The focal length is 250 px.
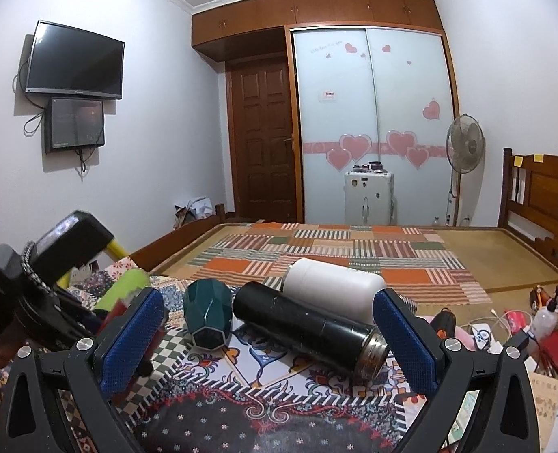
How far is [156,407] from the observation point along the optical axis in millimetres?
190

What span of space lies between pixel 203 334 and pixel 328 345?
0.147m

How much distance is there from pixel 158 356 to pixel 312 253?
2.851ft

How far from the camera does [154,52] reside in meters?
1.513

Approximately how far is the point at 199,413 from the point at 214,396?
28 millimetres

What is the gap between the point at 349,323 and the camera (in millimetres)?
247

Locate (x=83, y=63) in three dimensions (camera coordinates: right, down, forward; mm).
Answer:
(-1094, -924, 861)

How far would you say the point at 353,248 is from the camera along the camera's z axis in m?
1.108

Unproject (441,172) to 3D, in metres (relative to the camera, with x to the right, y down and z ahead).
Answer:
(1.489, -0.480, 1.901)

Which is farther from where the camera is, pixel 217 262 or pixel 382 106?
pixel 382 106

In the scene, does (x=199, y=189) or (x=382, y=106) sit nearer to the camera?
(x=382, y=106)

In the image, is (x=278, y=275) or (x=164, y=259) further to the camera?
(x=164, y=259)

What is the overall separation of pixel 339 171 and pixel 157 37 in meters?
2.048

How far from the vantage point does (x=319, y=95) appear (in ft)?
6.594

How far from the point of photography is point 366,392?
0.705 feet

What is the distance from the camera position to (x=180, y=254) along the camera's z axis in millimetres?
1113

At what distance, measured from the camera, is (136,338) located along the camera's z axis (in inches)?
3.15

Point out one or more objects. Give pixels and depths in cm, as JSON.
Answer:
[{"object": "teal cup", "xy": [210, 318], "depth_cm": 28.4}, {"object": "bed", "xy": [335, 249], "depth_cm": 110.7}]
